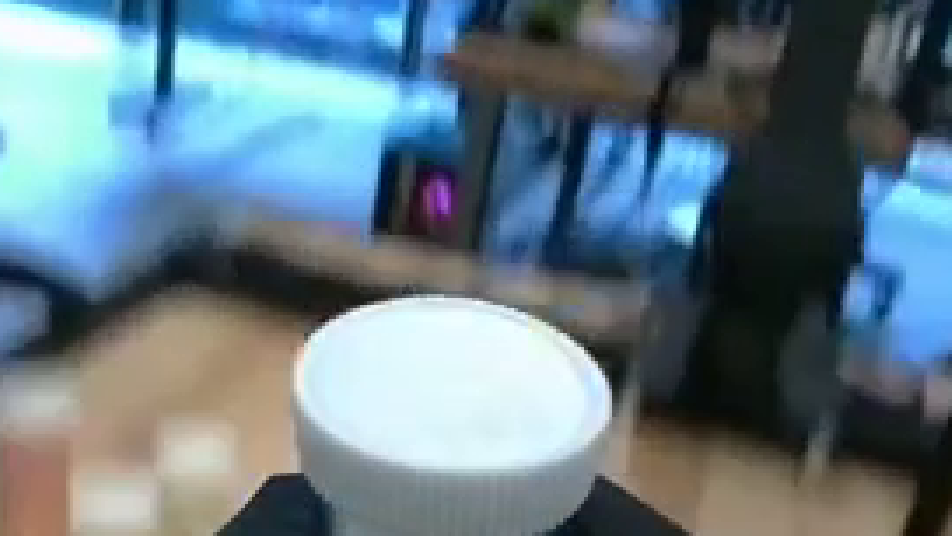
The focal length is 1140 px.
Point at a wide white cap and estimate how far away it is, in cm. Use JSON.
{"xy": [456, 404], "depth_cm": 9.2}
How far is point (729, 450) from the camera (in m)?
0.654
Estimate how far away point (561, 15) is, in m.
2.150
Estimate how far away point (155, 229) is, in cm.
318.6
